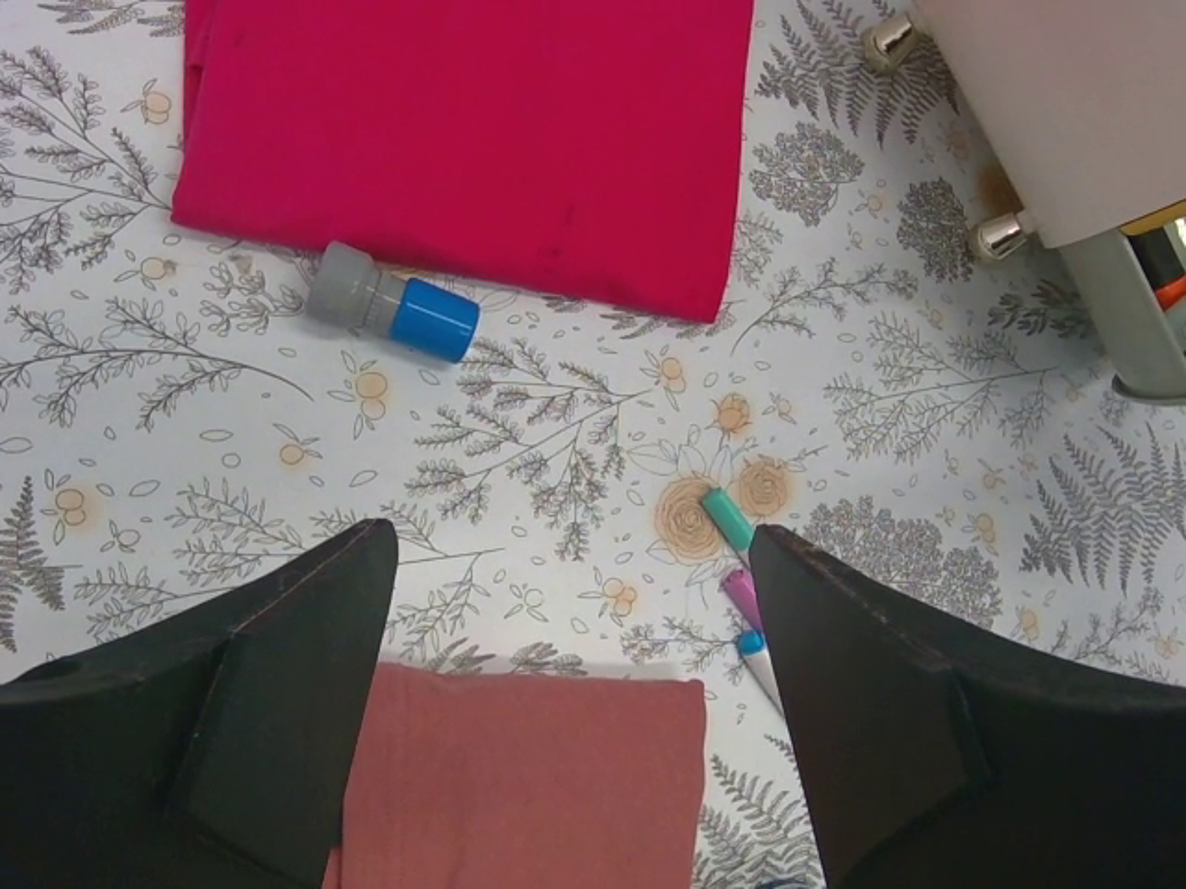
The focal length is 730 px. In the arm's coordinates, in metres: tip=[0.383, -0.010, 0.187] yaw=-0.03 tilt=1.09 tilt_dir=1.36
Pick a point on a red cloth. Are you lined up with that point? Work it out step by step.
Red cloth: at (545, 147)
Going straight down, the gripper lands at: (445, 560)
Error right in the picture: about 0.034 m
Error up in the picture: about 0.182 m
Picture right, in the arm's axes = (cos(yaw), sin(yaw)) = (cos(-0.03), sin(-0.03)) = (1.000, -0.030)
Picture up, in the arm's axes = (-sin(yaw), cos(yaw)) = (0.030, 1.000)
Move = error right * picture right + error up * picture up = 0.034 * (1.000, -0.030) + 0.182 * (0.030, 1.000) = (0.039, 0.181) m
Target = tip + move = (0.383, -0.010) + (0.039, 0.181) = (0.422, 0.171) m
Distance to move = sqrt(0.039^2 + 0.181^2) = 0.185 m
Lined up (within 0.02 m)? 0.185 >= 0.02, so no
